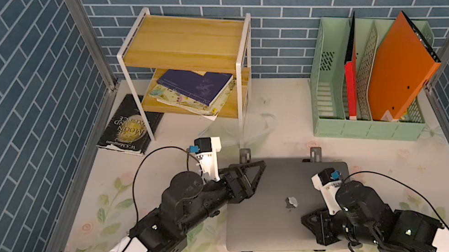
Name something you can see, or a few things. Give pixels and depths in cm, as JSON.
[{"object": "worn magazine stack", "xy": [159, 92], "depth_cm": 96.5}, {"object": "orange file folder", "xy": [413, 65], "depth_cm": 87.8}, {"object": "black Moon and Sixpence book", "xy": [126, 128], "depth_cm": 107.3}, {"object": "red file folder", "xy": [350, 60], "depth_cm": 86.4}, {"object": "patterned paper folder", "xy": [371, 43], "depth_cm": 106.6}, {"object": "green plastic file organizer", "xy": [371, 79], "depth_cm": 104.9}]
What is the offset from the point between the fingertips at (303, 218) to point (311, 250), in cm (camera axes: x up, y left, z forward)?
-10.5, -3.1, 7.5
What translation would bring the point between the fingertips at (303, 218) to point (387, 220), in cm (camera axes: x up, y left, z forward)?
5.5, -12.5, -17.8
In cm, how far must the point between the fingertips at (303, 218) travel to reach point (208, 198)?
24.8
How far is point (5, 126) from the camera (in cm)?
74.2
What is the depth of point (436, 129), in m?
1.113
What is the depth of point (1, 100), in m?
0.732
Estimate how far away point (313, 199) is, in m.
0.854
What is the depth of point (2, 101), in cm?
73.3
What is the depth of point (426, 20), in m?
1.052
